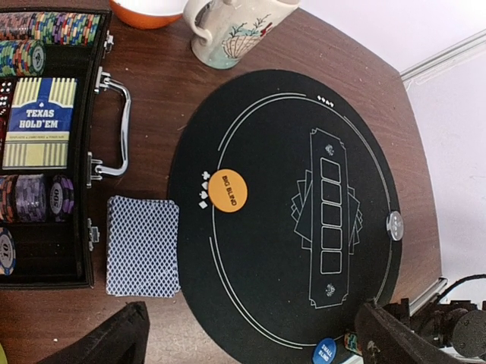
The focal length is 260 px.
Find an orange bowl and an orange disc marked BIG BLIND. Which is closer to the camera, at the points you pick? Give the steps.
Orange bowl: pixel (142, 14), depth ≈ 21.7 cm
Orange disc marked BIG BLIND: pixel (226, 189), depth ≈ 28.6 cm
Compare the depths: 21.7 < 28.6
Closer to the camera: orange bowl
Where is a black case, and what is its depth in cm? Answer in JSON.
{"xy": [53, 249], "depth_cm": 17.8}
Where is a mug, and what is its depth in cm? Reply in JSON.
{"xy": [231, 26], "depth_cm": 24.2}
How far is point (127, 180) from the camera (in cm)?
23.4
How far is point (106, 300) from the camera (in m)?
0.20
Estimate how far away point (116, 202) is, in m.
0.20
